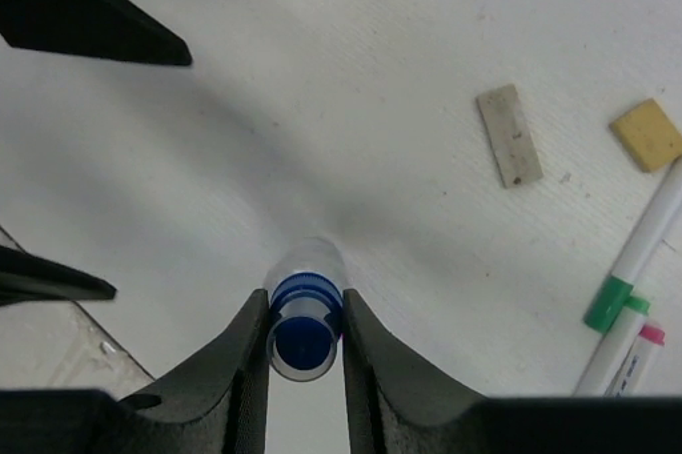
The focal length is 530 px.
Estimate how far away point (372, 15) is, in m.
0.306
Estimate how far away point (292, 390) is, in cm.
33.3
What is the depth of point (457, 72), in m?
0.296
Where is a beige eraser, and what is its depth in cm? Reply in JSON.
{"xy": [646, 135], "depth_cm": 26.4}
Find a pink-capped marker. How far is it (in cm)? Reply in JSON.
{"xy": [646, 348], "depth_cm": 27.3}
